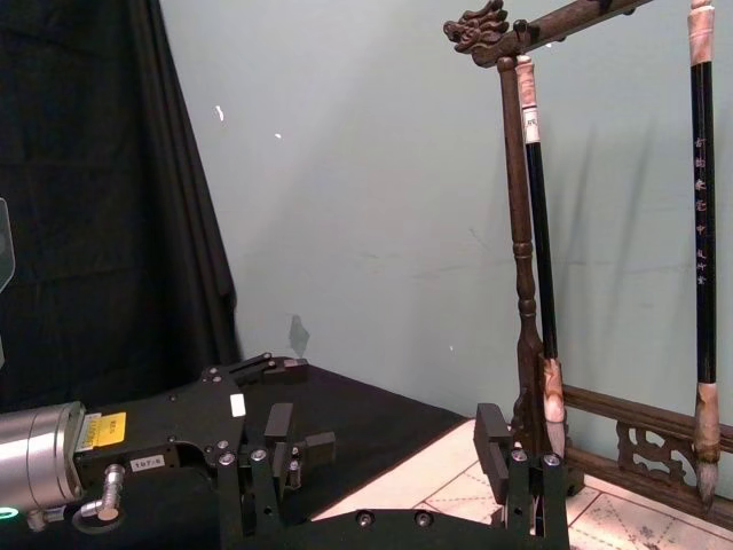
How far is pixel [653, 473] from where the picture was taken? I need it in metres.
0.270 m
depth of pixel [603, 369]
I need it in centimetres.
39.0 cm
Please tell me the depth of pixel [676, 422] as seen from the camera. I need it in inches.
9.9 in
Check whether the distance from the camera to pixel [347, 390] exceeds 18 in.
yes
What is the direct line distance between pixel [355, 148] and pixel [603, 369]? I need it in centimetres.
37.7 cm
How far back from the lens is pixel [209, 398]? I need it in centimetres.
29.7 cm
